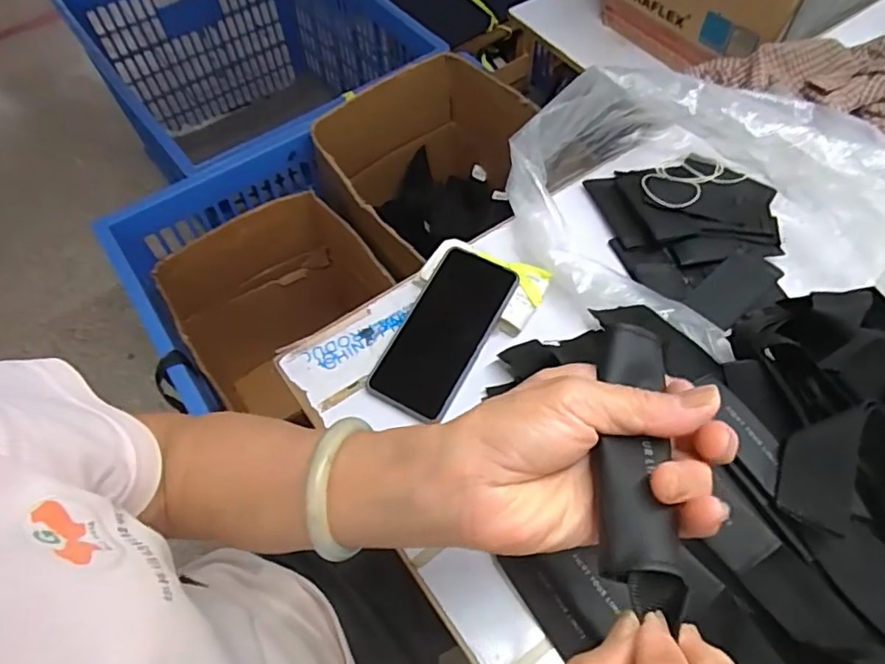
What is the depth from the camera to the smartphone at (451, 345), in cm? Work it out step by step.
Edge pixels: (484, 258), (399, 409)
Real span across the line of sight ~ 16.4 cm
Span in pixels = sqrt((484 - 399)**2 + (409 - 258)**2) = 173 px
Focal length ~ 570 px
Distance from the camera = focal length * real span / span in pixels = 570 * 16.4 / 173 = 54.0 cm
